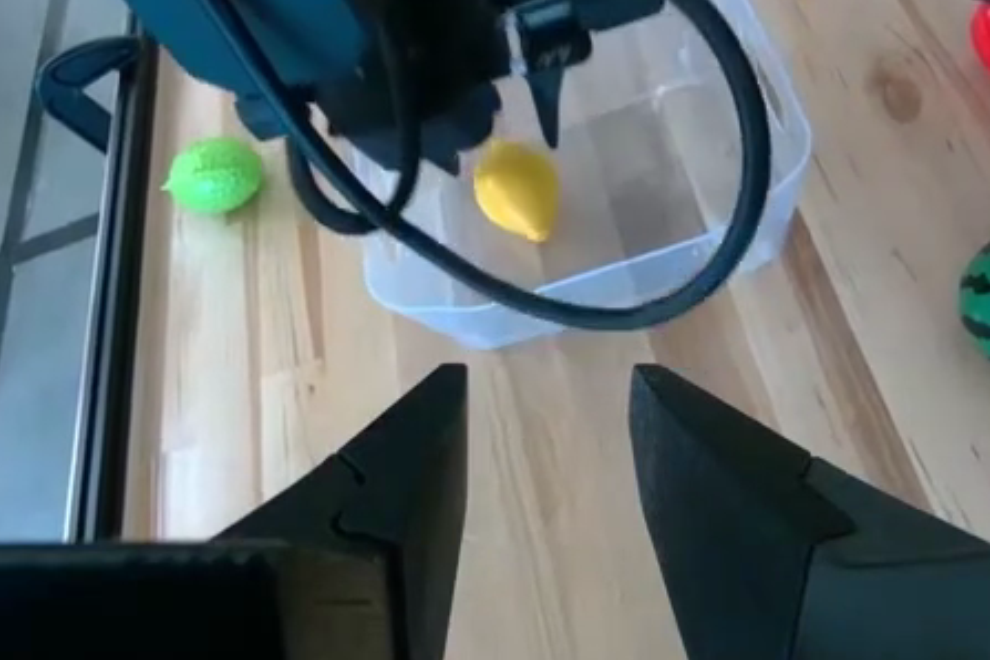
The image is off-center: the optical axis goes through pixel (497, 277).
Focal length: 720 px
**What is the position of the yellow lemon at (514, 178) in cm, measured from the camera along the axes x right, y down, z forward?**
(0.9, -5.2, 37.7)

